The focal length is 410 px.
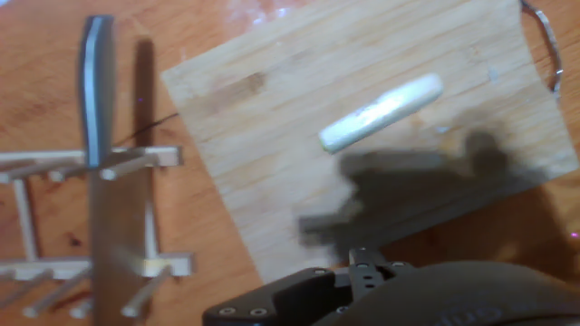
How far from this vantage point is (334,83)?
390mm

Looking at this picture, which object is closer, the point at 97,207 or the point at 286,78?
the point at 97,207

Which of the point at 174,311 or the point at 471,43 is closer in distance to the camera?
the point at 471,43

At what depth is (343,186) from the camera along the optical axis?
1.328 ft

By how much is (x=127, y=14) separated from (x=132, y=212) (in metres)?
0.195

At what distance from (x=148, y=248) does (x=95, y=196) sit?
0.112 metres

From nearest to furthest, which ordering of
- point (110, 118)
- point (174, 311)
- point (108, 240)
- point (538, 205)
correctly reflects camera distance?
1. point (110, 118)
2. point (108, 240)
3. point (538, 205)
4. point (174, 311)

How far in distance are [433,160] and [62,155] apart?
0.370m

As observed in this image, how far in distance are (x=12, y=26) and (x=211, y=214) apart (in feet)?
0.908

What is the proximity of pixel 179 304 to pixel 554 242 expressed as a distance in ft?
1.301

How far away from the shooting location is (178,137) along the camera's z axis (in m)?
0.423

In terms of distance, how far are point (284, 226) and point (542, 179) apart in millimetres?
254

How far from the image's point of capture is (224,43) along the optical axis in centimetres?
39.0

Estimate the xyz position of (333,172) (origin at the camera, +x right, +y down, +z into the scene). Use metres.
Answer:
(0.037, 0.008, 0.403)

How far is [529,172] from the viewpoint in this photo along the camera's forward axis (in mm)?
395

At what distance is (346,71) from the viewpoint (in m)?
0.388

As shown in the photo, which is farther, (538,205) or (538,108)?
(538,205)

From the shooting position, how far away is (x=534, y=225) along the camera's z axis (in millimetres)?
414

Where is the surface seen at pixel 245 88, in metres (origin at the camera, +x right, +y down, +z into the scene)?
(-0.049, -0.074, 0.395)

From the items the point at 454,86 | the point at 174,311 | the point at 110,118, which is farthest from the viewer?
the point at 174,311

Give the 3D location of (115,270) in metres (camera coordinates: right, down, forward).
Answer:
(-0.164, 0.096, 0.374)

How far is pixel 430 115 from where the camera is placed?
39.0cm

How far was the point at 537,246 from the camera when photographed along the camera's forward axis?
0.417m
